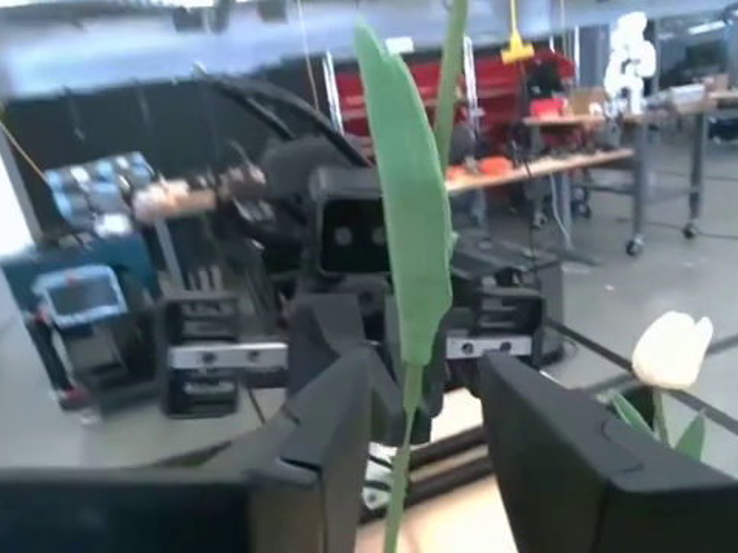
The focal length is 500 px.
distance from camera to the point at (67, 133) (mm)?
Around 3899 millimetres
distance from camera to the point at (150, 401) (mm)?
Around 2553 millimetres
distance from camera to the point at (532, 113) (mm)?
Around 4273 millimetres
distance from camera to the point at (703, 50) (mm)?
Around 4589 millimetres
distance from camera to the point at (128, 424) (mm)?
Around 2378 millimetres
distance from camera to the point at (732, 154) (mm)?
Around 5322 millimetres
